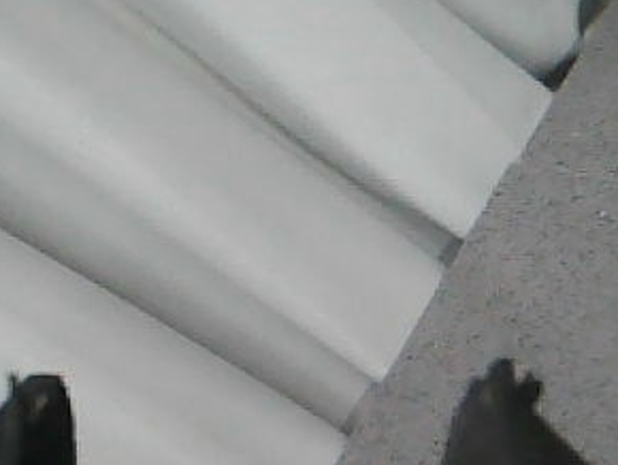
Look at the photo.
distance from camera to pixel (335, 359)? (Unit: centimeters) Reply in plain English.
It's about 69.8 centimetres away.
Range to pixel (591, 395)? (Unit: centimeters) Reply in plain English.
60.3 centimetres from the camera.
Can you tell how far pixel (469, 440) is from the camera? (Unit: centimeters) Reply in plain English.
That's 10.6 centimetres.
